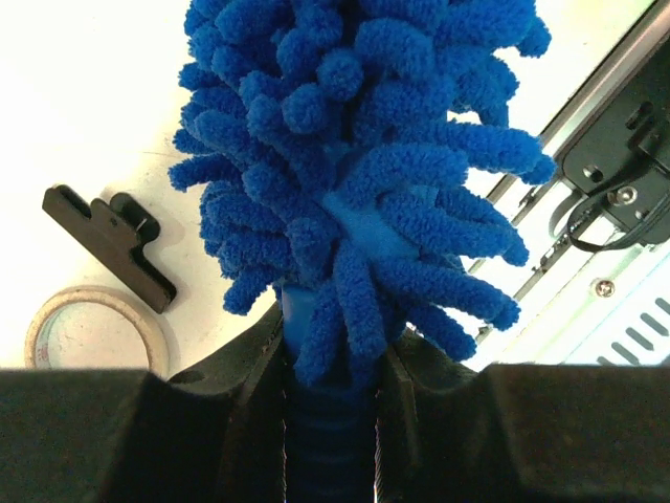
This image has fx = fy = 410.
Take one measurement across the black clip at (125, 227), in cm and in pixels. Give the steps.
Real span ≈ 4.3 cm
Edges: (97, 259), (143, 209)
Span in pixels = √((143 - 97)² + (259 - 209)²) = 68 px
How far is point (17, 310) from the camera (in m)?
0.269
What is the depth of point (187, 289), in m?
0.255
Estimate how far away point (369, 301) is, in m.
0.089
